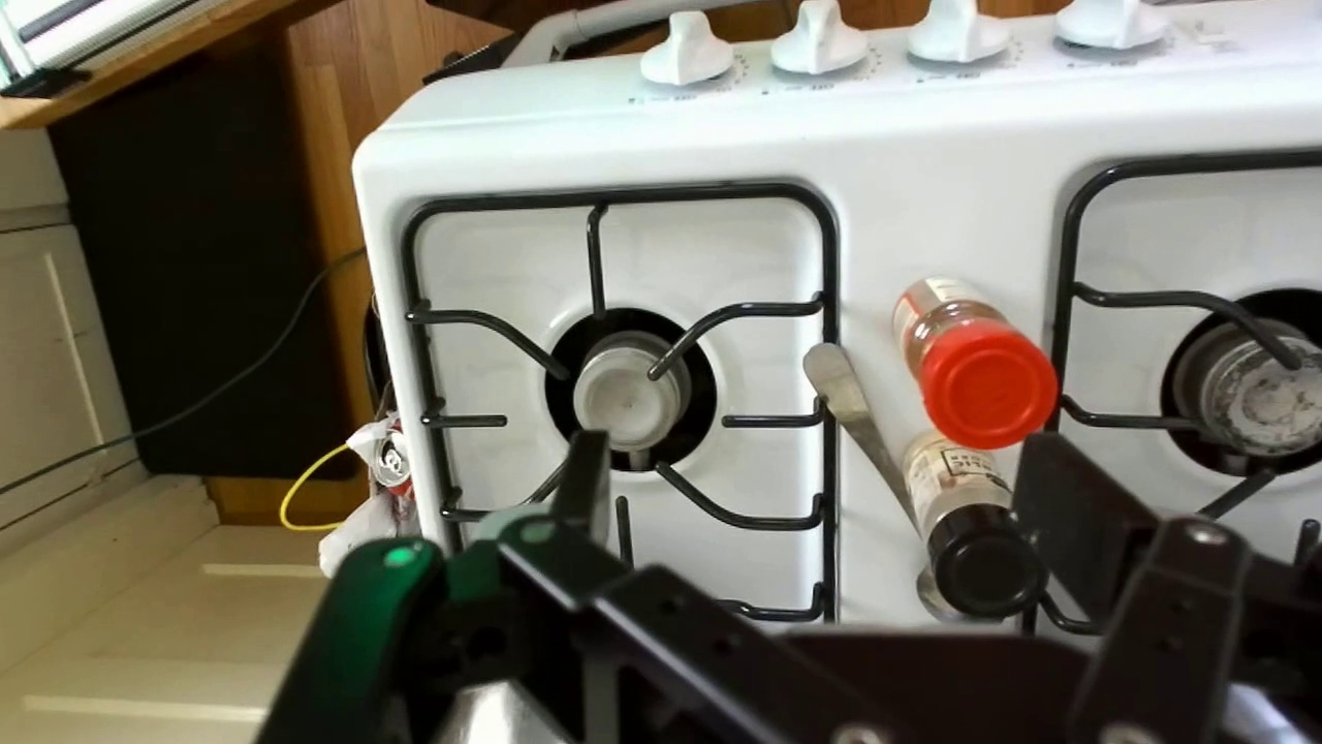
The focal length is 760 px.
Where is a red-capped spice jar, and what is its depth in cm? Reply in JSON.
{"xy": [984, 375], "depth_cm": 26.6}
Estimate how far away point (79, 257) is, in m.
1.609
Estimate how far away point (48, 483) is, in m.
1.512
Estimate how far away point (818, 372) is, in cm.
38.5
